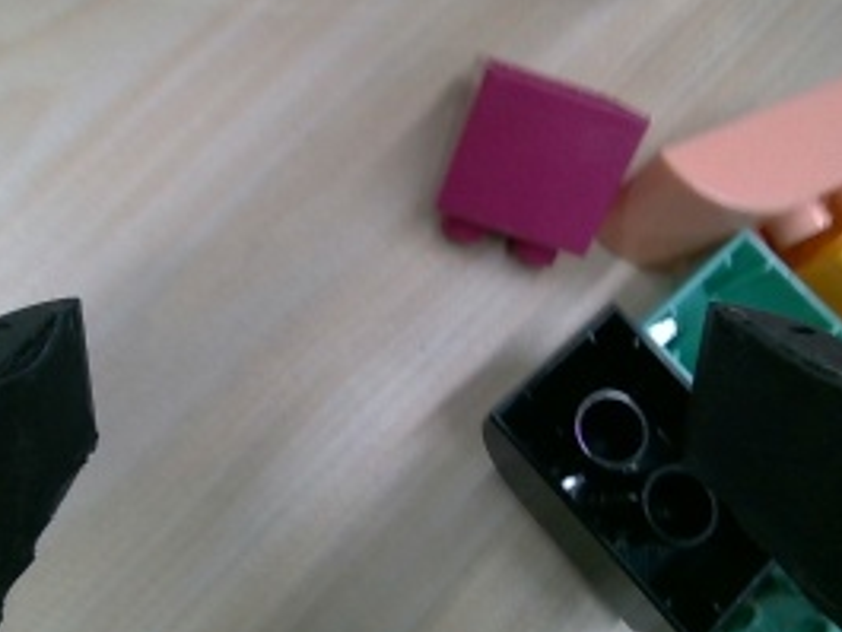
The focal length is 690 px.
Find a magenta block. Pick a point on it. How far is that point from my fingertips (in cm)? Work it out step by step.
Where the fingertips would meet: pixel (385, 344), depth ≈ 11.4 cm
Magenta block: pixel (548, 141), depth ≈ 12.8 cm
Forward = object depth - fingertip depth = 12.8 - 11.4 = 1.4 cm
Right of the fingertips ≈ 3.2 cm
Down from the fingertips ≈ -3.7 cm
Straight-line distance = sqrt(forward^2 + right^2 + down^2) = sqrt(1.4^2 + 3.2^2 + (-3.7)^2) = 5.1 cm
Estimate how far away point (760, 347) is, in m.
0.080
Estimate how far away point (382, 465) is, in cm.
13.4
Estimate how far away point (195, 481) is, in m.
0.131
